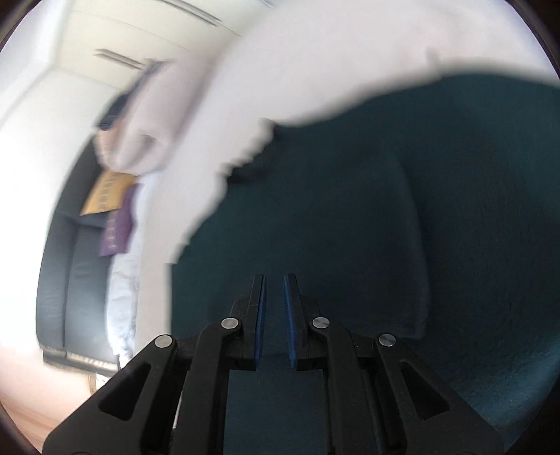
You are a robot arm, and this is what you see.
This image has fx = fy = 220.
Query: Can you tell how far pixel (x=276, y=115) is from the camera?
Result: around 0.285 m
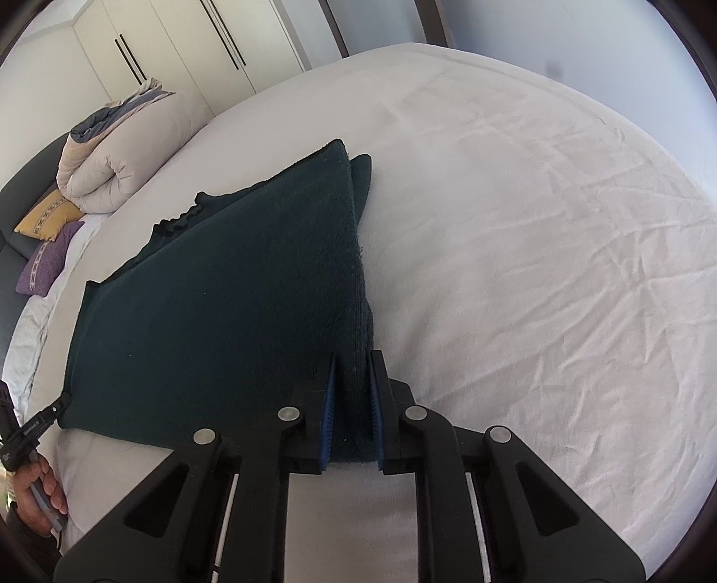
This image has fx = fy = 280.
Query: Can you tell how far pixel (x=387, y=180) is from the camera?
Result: around 0.206 m
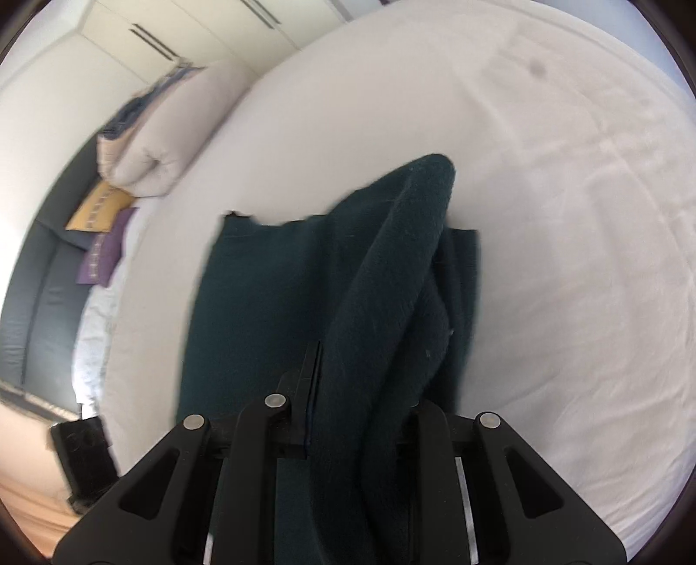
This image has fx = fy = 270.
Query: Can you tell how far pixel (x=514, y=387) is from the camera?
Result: around 0.106 m
